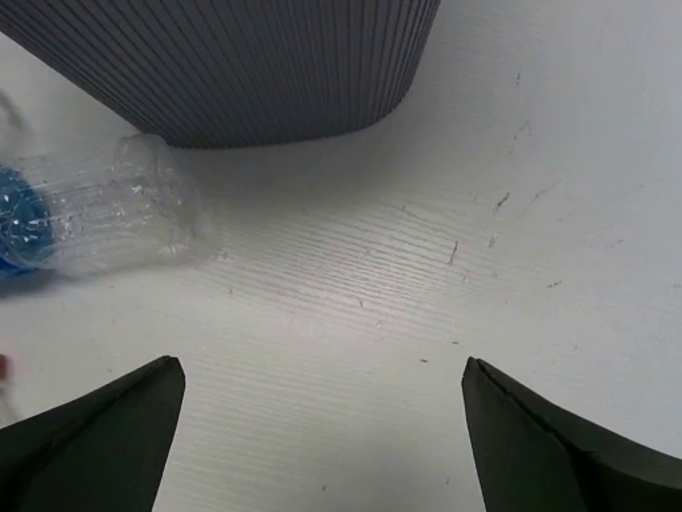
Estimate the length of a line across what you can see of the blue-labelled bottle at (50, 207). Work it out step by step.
Actual size ~ 7.6 cm
Opposite edges: (41, 157), (61, 270)
Apparent size = sqrt((61 - 41)**2 + (270 - 157)**2) = 115 px
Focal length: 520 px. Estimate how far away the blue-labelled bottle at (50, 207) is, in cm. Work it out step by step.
Distance from the camera = focal length * actual size / apparent size = 520 * 7.6 / 115 = 34.4 cm
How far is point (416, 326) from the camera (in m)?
0.322
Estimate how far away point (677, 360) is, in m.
0.315
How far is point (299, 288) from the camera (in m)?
0.326
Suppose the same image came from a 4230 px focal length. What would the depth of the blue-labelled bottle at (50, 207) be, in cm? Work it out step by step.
Distance from the camera = focal length * actual size / apparent size = 4230 * 7.6 / 115 = 279.5 cm
